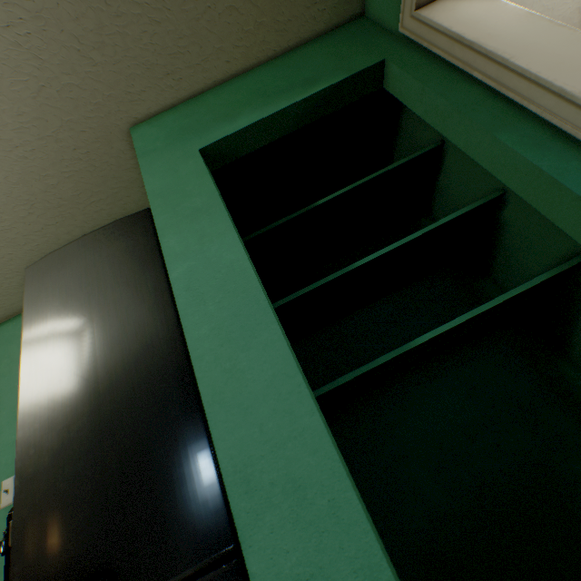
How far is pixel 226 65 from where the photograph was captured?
1386 millimetres

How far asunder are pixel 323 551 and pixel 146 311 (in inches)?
33.0

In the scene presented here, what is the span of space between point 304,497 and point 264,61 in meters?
1.78

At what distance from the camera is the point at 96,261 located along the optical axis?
1.16 metres

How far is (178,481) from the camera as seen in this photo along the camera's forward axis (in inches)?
29.5

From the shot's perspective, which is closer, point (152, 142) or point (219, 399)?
point (219, 399)

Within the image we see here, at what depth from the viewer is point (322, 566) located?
1.86 ft

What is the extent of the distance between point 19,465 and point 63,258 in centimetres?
75

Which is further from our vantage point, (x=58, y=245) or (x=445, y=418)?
(x=58, y=245)

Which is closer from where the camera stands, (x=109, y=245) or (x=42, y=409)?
(x=42, y=409)

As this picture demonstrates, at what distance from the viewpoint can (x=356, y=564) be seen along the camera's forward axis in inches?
22.0

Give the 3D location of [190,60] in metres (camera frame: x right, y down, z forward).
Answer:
(-0.45, -1.04, 1.31)

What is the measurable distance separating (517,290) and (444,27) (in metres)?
0.99

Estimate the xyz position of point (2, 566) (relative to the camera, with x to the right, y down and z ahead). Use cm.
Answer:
(-134, 129, 135)

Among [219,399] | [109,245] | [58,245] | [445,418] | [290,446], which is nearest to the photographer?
[290,446]

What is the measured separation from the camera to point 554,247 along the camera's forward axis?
109cm

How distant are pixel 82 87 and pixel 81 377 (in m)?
1.20

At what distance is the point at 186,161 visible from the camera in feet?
4.01

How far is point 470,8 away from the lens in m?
1.09

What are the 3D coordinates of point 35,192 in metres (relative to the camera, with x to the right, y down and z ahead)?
(-1.30, -0.50, 1.48)

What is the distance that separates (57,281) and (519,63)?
5.87 feet

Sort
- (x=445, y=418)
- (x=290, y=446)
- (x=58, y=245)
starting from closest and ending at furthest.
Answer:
(x=290, y=446) → (x=445, y=418) → (x=58, y=245)

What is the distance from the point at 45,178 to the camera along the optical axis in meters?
1.45
